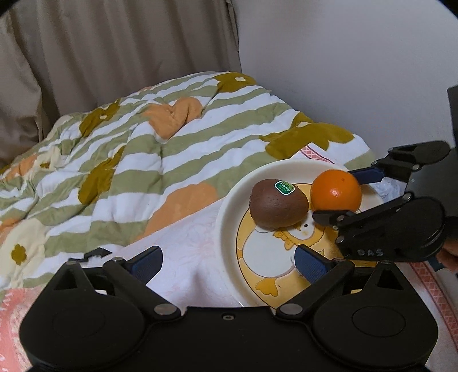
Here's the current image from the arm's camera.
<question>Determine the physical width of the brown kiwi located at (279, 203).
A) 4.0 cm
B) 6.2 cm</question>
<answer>B</answer>
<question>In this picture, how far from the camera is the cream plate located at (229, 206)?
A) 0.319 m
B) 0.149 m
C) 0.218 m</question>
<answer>C</answer>
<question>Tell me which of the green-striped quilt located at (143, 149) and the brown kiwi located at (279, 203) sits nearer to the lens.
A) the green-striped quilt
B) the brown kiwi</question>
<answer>B</answer>
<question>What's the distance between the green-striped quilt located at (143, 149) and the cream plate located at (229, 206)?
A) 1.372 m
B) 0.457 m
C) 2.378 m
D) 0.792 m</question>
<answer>B</answer>
